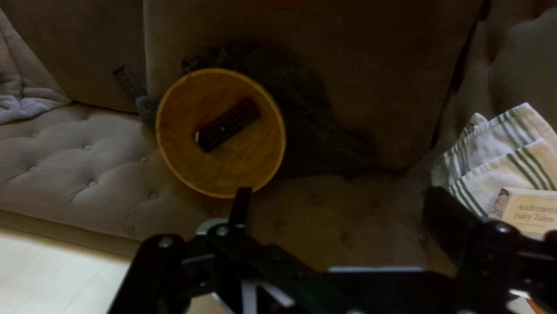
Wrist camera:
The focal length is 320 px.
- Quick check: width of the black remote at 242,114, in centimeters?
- It's about 5.4 cm across.
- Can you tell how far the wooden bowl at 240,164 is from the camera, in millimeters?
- It's roughly 779 mm from the lens.
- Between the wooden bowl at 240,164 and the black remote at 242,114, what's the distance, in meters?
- approx 0.123 m
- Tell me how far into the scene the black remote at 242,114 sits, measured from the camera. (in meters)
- Estimated at 0.742 m.
